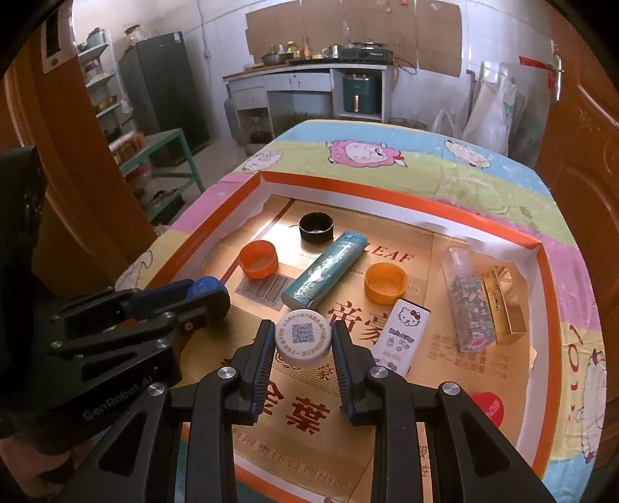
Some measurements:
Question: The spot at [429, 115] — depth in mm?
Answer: 1364

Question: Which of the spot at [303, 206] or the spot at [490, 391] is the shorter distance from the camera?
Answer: spot at [490, 391]

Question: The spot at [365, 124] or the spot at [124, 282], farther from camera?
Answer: spot at [365, 124]

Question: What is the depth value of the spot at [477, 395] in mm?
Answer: 101

